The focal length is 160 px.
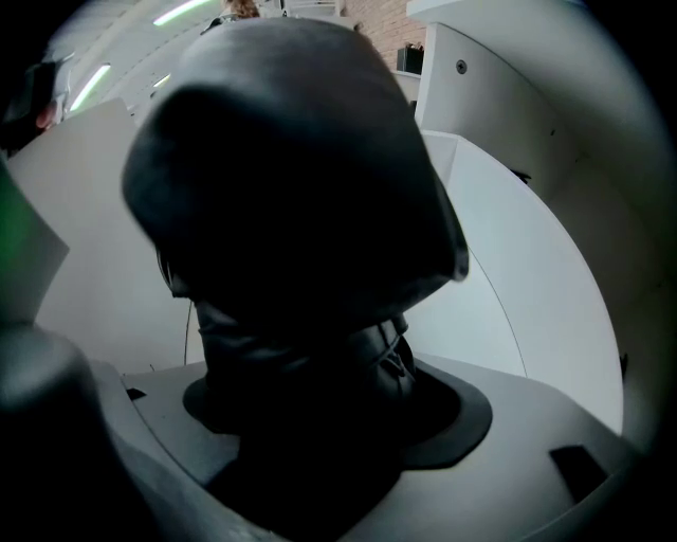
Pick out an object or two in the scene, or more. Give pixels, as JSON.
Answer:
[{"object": "dark umbrella", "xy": [296, 212]}]

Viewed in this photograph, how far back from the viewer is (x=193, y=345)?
0.353 ft

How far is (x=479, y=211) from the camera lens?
117 mm

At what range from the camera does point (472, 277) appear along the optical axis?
124mm
